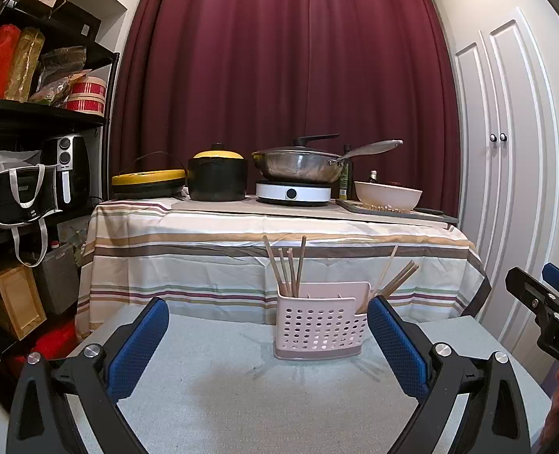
In the real scene, pixel (90, 128) and pixel (419, 167) are separated by 1580 millimeters, point to point.
The real-world distance between pixel (240, 113) and pixel (267, 123) is approximately 140 millimeters.
Seen from the camera, pixel (337, 397) lies at a depth of 323 millimeters.
Pixel (267, 123) has a depth from the camera of 1044 millimeters.
Pixel (90, 128) is at a depth of 782 millimeters.
